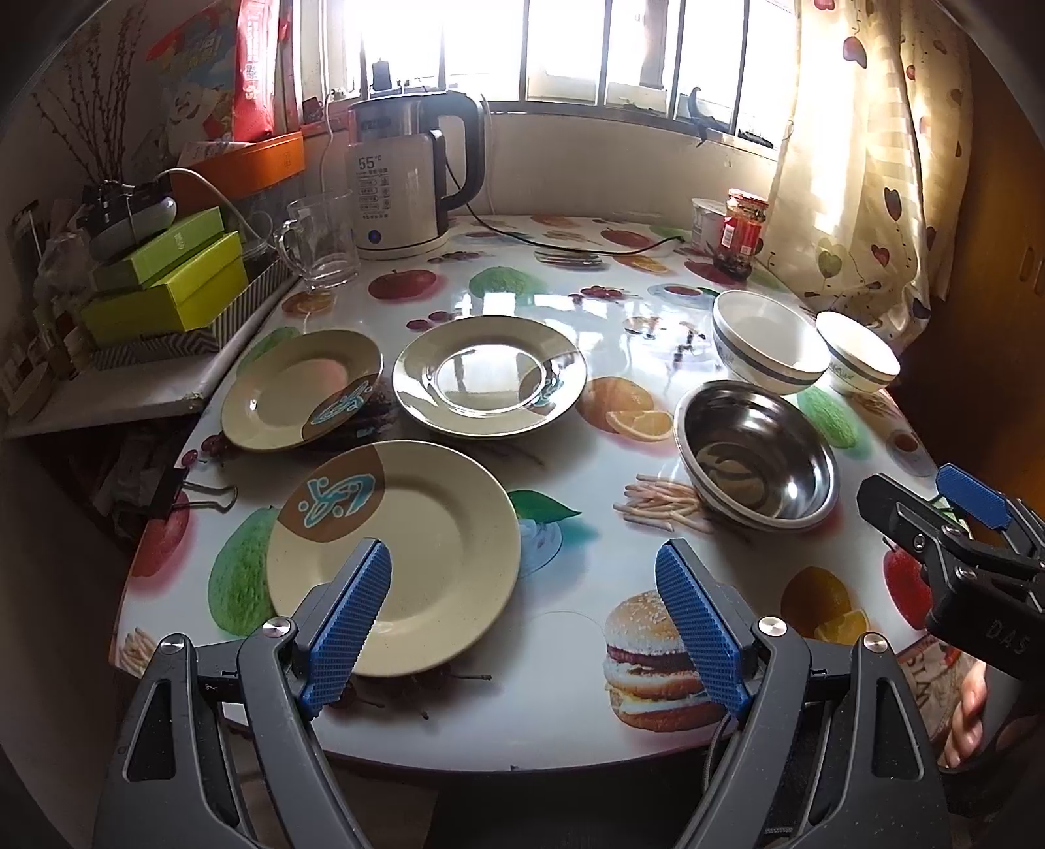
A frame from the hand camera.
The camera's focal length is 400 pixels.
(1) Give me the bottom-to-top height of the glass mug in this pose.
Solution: About 4.4 inches
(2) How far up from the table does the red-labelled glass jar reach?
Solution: About 5.1 inches
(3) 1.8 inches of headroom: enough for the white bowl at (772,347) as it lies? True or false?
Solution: False
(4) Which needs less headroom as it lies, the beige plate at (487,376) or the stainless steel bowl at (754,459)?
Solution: The beige plate
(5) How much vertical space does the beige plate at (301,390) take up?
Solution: About 0.7 inches
